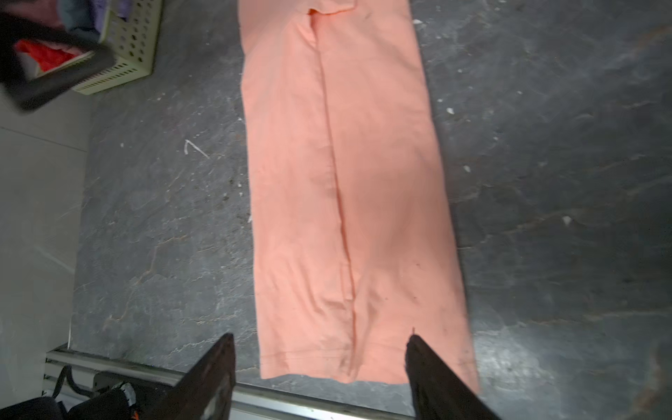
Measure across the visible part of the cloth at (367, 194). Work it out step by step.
Actual size: about 22.7 cm
Edges: (251, 202), (444, 189)
Size in the image = sqrt((444 - 251)^2 + (202 - 189)^2) = 193 px
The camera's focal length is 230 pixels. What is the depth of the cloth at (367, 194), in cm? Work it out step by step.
Distance = focal length * actual size / size in the image = 230 * 22.7 / 193 = 27.1 cm
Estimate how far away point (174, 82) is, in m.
0.43
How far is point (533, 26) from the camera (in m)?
0.21
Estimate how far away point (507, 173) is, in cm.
20.3
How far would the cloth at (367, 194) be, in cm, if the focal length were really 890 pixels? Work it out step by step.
Distance = focal length * actual size / size in the image = 890 * 22.7 / 193 = 104.7 cm
